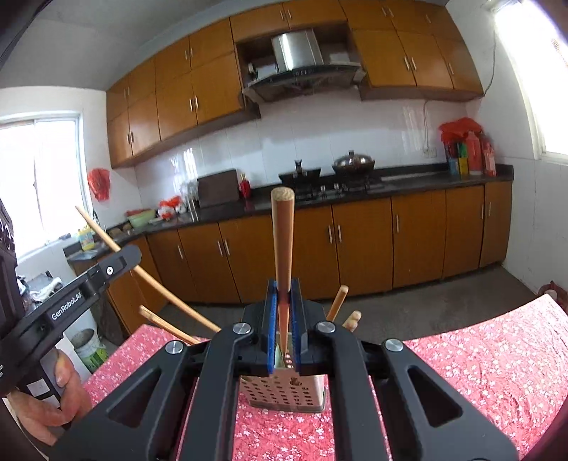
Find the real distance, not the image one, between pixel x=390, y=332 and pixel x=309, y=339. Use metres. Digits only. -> 1.315
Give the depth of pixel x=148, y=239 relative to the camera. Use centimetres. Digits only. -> 164.4
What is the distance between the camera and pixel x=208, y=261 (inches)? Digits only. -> 62.2
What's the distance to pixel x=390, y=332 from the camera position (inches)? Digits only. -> 42.9
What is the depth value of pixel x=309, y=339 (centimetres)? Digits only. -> 7.6
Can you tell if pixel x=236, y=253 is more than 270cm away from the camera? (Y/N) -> N
